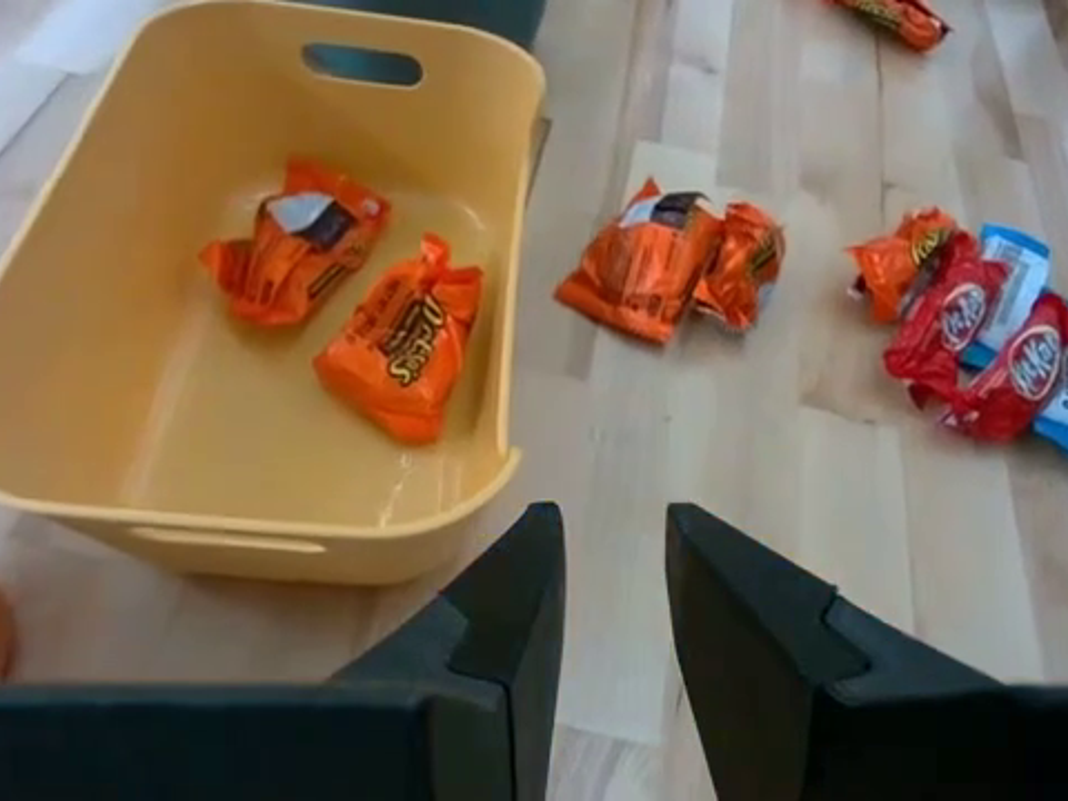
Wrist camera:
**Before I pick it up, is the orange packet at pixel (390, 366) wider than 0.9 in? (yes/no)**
yes

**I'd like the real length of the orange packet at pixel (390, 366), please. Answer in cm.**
7 cm, roughly.

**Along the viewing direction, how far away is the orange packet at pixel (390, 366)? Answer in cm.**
I'd estimate 26 cm.

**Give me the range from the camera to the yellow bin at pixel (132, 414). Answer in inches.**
Looks like 10 in.

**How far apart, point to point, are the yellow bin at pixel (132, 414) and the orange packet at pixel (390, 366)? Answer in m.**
It's about 0.09 m.

